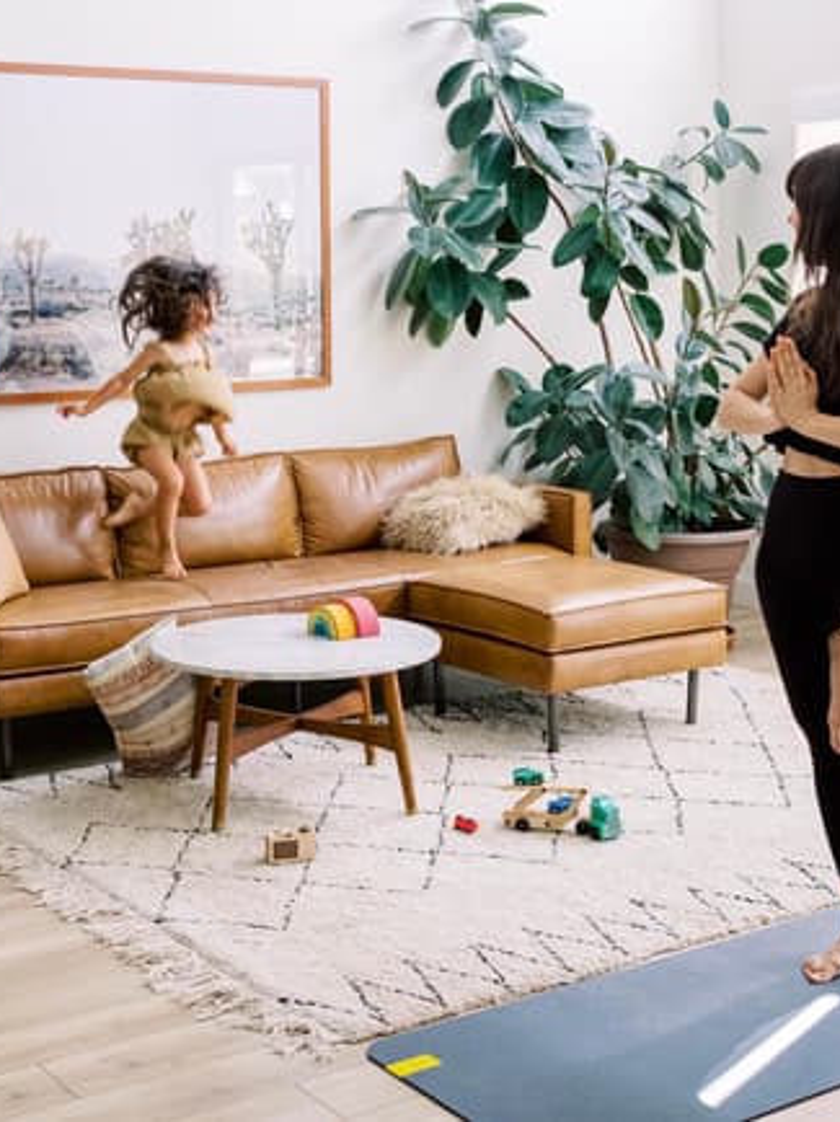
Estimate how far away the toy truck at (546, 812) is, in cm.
428.9
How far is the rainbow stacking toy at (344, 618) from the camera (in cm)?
460.9
